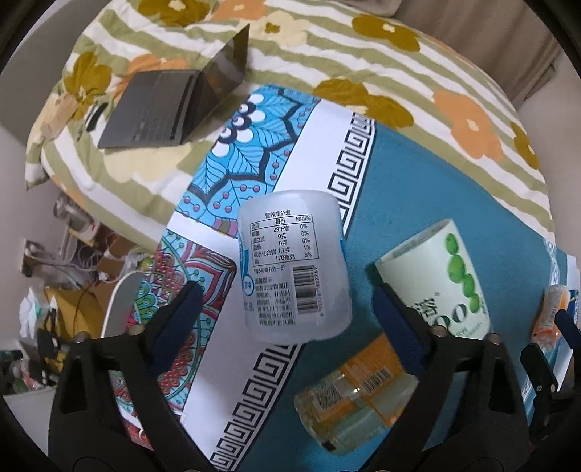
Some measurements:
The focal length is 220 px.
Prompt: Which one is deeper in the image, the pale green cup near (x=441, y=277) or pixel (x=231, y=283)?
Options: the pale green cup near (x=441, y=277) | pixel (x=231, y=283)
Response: pixel (x=231, y=283)

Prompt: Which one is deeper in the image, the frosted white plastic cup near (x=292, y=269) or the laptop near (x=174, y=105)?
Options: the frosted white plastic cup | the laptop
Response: the laptop

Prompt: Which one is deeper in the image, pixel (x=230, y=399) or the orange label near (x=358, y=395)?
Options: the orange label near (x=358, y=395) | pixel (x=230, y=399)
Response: pixel (x=230, y=399)

